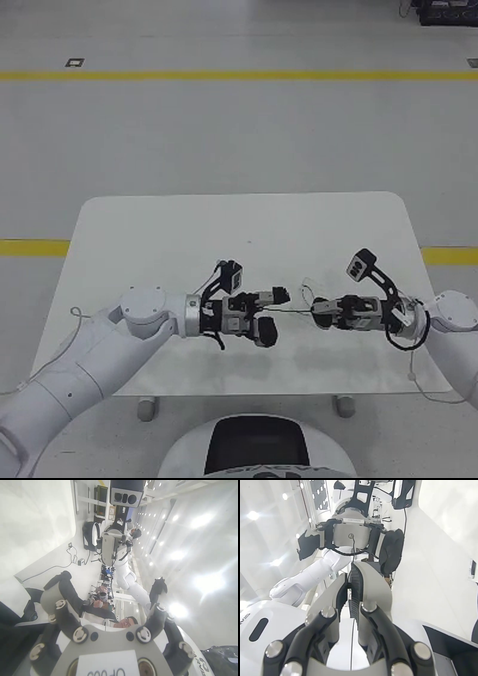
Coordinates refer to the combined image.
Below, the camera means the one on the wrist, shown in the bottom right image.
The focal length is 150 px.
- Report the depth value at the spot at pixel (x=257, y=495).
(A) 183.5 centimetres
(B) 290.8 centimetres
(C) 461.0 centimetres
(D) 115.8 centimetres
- (C) 461.0 centimetres
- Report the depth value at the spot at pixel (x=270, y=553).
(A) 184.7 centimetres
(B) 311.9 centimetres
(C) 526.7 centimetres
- (C) 526.7 centimetres
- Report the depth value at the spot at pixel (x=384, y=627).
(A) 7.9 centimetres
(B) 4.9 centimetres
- (A) 7.9 centimetres
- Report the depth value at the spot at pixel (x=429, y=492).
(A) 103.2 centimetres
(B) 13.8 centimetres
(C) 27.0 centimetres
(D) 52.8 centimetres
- (D) 52.8 centimetres
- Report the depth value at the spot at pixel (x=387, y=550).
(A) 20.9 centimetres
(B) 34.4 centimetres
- (A) 20.9 centimetres
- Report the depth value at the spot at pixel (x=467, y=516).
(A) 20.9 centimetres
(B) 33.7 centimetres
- (B) 33.7 centimetres
